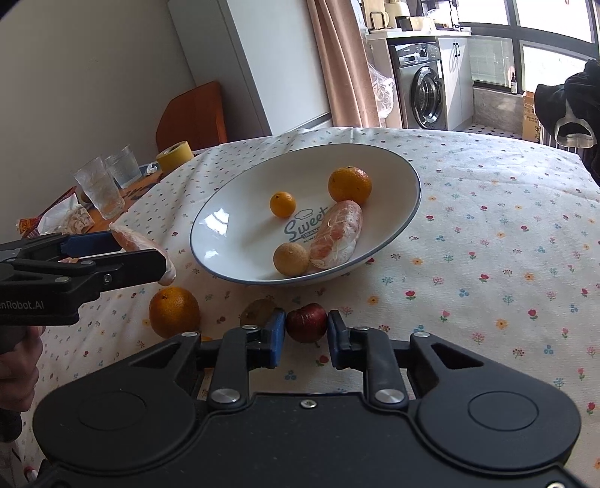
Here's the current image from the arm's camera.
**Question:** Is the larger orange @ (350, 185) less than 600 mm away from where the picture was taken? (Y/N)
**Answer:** Y

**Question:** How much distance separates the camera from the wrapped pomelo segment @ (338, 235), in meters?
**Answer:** about 0.201 m

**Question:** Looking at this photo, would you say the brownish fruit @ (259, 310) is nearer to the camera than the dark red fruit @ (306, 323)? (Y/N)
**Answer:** N

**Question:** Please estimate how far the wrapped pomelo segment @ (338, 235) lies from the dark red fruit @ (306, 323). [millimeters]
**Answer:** about 84 mm

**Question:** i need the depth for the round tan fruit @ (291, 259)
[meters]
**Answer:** about 0.198 m

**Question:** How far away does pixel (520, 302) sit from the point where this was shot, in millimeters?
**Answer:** about 144 mm

